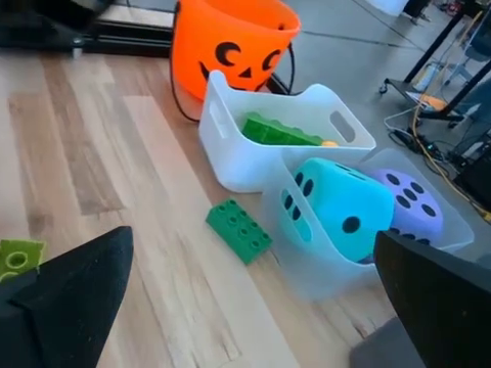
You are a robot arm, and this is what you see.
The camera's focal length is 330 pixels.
Query: If this photo were mirrored horizontally, would the green brick at pixel (229, 220) appear to the right or left of the teal die at pixel (350, 199)?
Result: right
Query: Turn the picture a quarter turn clockwise: would the teal die at pixel (350, 199) be below or above the green brick at pixel (229, 220)?
Result: below
